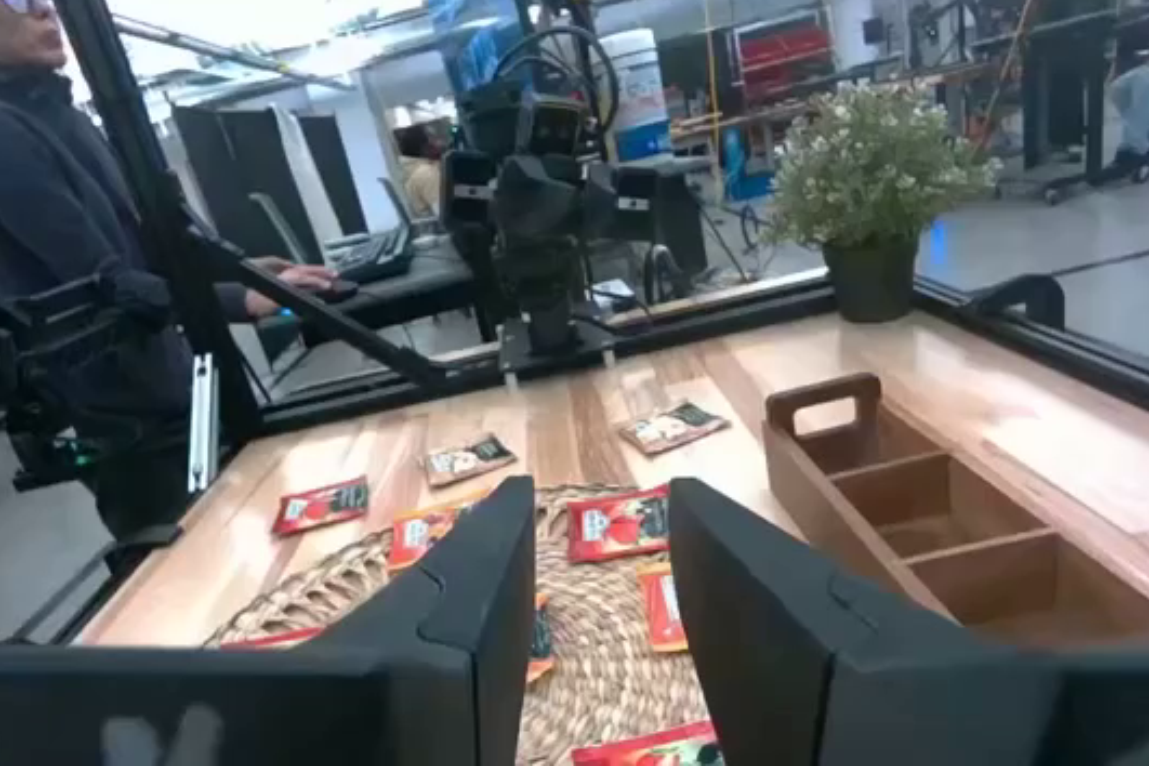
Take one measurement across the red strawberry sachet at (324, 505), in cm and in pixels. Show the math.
Actual span ≈ 7.7 cm
Edges: (277, 518), (369, 494)
Span in the image = √((369 - 277)² + (518 - 494)²) = 95 px
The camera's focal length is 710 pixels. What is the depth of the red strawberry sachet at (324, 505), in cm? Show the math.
Depth = focal length × actual span / span in the image = 710 × 7.7 / 95 = 57.5 cm
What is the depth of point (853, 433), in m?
0.44
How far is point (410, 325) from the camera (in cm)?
114.5
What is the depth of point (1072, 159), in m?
4.09
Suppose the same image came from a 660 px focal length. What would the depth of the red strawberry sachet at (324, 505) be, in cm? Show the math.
Depth = focal length × actual span / span in the image = 660 × 7.7 / 95 = 53.5 cm
